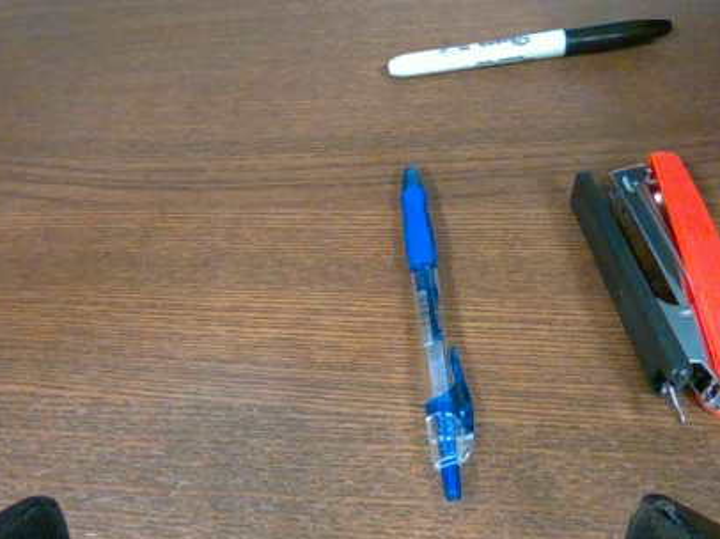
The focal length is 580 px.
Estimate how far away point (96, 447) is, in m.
0.22
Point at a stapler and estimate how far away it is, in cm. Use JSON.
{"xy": [646, 222], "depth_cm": 20.9}
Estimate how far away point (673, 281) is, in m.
0.20
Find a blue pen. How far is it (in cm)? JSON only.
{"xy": [449, 419], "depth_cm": 19.2}
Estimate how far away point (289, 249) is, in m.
0.25
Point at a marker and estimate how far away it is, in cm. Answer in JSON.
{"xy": [559, 43], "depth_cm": 28.0}
